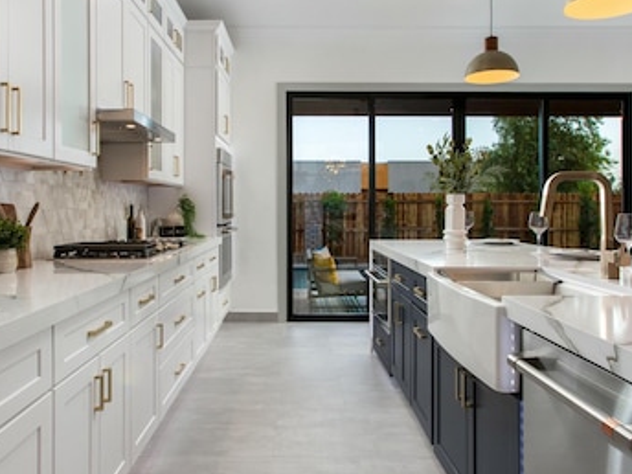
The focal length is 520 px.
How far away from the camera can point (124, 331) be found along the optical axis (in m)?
1.96

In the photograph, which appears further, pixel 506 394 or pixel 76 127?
pixel 76 127

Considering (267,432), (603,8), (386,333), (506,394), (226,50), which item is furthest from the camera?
(226,50)

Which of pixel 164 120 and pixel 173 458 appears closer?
pixel 173 458

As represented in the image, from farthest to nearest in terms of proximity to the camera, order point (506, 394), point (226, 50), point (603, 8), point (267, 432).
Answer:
point (226, 50), point (267, 432), point (603, 8), point (506, 394)

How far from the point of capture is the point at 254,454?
2.48m

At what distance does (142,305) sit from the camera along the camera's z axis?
219 cm

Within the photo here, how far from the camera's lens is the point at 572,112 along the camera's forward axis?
17.5 ft

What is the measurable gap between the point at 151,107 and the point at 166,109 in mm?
353

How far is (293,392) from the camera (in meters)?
3.28

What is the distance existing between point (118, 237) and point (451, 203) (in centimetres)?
230

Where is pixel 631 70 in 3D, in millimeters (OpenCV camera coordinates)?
(3234, -1722, 5186)

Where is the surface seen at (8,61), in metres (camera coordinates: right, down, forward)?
(-1.03, -0.59, 1.68)

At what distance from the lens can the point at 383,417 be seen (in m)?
2.90

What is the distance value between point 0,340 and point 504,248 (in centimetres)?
291

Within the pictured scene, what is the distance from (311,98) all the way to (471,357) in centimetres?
405

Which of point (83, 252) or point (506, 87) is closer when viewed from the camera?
point (83, 252)

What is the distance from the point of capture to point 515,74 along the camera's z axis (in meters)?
3.35

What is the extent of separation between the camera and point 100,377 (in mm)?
1714

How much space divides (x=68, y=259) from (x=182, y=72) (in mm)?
2335

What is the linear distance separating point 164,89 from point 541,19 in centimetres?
367

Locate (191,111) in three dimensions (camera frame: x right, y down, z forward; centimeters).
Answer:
(-106, -109, 433)

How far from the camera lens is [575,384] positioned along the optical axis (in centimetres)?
112
